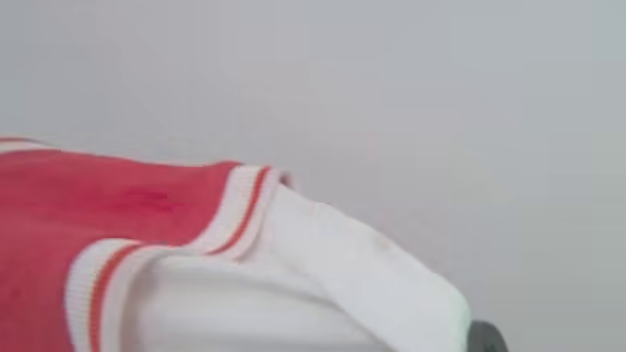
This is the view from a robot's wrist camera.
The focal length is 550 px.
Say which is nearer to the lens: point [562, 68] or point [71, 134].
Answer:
point [562, 68]
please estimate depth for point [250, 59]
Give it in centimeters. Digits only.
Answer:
29.0
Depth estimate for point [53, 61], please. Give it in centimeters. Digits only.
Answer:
33.6
